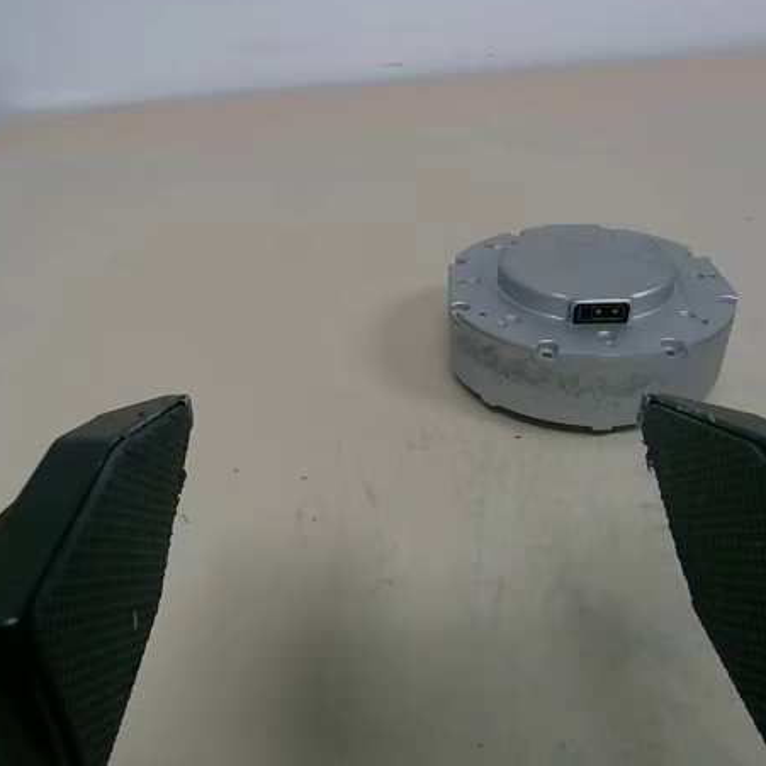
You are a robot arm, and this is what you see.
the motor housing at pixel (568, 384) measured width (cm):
8
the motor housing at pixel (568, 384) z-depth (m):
0.18
